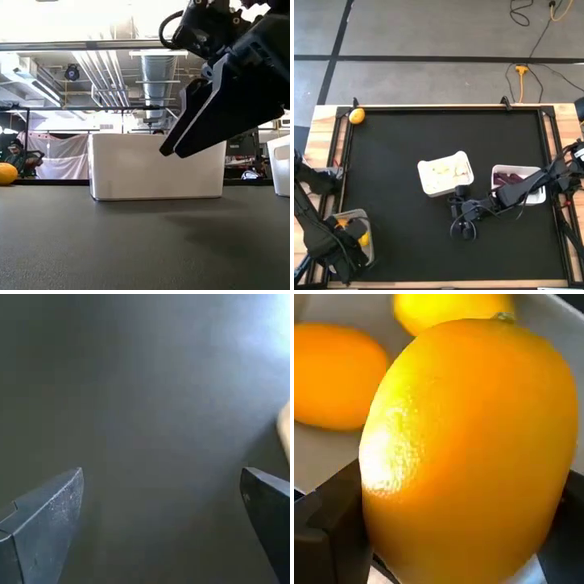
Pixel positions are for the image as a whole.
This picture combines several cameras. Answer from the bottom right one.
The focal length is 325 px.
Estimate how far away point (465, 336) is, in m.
0.072
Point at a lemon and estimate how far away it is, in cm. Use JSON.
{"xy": [467, 440], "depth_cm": 6.4}
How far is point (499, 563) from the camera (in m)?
0.068
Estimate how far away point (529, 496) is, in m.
0.066
